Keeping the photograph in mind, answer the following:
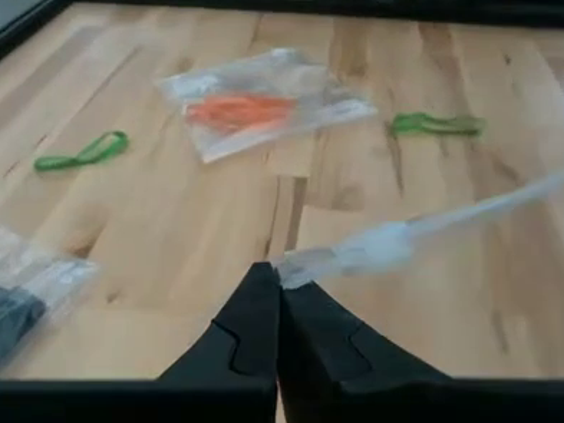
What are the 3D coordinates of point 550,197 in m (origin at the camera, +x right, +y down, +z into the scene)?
(0.193, -0.010, 0.358)

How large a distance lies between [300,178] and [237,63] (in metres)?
0.196

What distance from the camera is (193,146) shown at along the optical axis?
15.12 inches

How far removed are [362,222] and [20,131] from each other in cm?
30.7

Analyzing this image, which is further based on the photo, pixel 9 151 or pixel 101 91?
pixel 101 91

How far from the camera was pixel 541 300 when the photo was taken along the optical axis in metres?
0.288

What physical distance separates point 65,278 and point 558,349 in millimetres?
280

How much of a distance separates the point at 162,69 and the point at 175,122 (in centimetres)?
10.8

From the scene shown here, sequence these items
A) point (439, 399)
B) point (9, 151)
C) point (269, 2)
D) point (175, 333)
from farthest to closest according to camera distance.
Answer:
point (269, 2) > point (9, 151) > point (175, 333) > point (439, 399)

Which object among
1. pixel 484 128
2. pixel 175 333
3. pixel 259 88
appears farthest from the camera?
pixel 259 88

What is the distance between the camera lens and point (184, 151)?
14.97 inches

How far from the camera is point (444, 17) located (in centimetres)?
58.8

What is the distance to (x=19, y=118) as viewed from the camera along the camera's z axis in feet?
1.343

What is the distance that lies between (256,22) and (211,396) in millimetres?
600

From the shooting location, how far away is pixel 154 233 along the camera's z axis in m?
0.311

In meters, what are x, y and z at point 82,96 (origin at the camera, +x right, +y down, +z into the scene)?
(-0.198, -0.114, 0.441)

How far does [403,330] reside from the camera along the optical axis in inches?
10.46

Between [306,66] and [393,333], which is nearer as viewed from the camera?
[393,333]

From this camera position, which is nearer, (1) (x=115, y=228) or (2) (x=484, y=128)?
(1) (x=115, y=228)

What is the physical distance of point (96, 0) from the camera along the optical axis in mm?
625

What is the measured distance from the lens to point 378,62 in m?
0.507

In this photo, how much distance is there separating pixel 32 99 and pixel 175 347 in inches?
12.74

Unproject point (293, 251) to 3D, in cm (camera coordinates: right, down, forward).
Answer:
(0.7, 2.6, 30.6)
